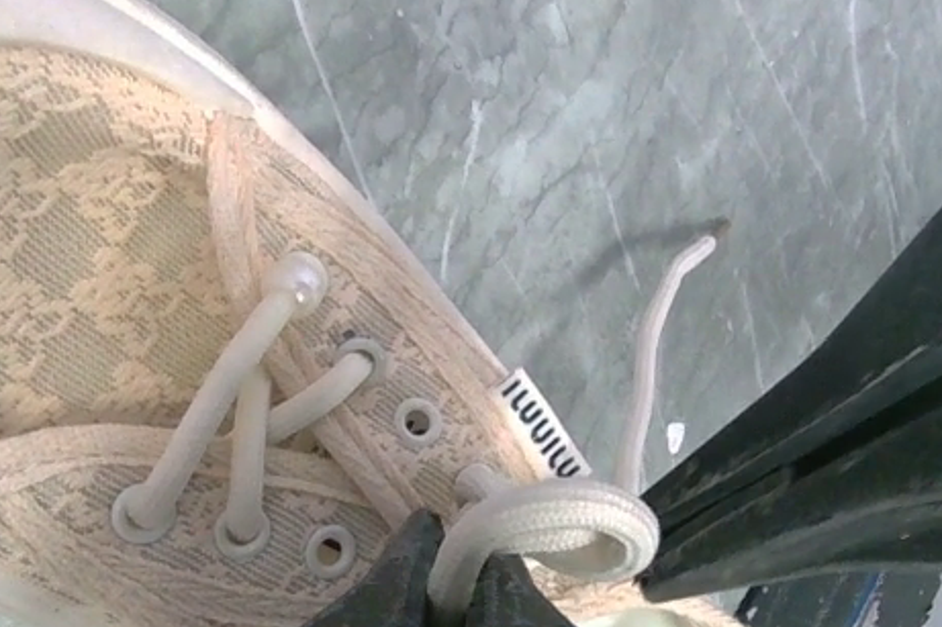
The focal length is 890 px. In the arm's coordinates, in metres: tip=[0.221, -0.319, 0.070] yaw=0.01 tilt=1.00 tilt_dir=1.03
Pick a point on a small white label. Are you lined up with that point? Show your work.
Small white label: pixel (540, 431)
Where the gripper would land if lowered straight down: (462, 529)
Offset right in the picture ≈ 0.020 m
Offset up in the picture ≈ 0.015 m
Picture right, in the arm's axes = (cos(yaw), sin(yaw)) = (cos(0.01), sin(0.01)) = (1.000, 0.010)
Picture up, in the arm's axes = (-sin(yaw), cos(yaw)) = (-0.010, 1.000)
Move = offset right × picture right + offset up × picture up = 0.020 × (1.000, 0.010) + 0.015 × (-0.010, 1.000) = (0.020, 0.015) m
Target = tip + move = (0.221, -0.319) + (0.020, 0.015) = (0.241, -0.304) m
Length of the move = √(0.020² + 0.015²) = 0.025 m
Lined up (within 0.02 m)? 0.025 ≥ 0.02, so no
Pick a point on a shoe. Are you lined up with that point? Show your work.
Shoe: pixel (45, 333)
Where the gripper would land if lowered straight down: (462, 529)
Offset right in the picture ≈ -0.058 m
Offset up in the picture ≈ 0.032 m
Picture right, in the arm's axes = (cos(yaw), sin(yaw)) = (cos(0.01), sin(0.01)) = (1.000, 0.010)
Picture up, in the arm's axes = (-sin(yaw), cos(yaw)) = (-0.010, 1.000)
Move = offset right × picture right + offset up × picture up = -0.058 × (1.000, 0.010) + 0.032 × (-0.010, 1.000) = (-0.058, 0.031) m
Target = tip + move = (0.221, -0.319) + (-0.058, 0.031) = (0.163, -0.288) m
Length of the move = √((-0.058)² + 0.031²) = 0.066 m
Lined up (within 0.02 m)? 0.066 ≥ 0.02, so no
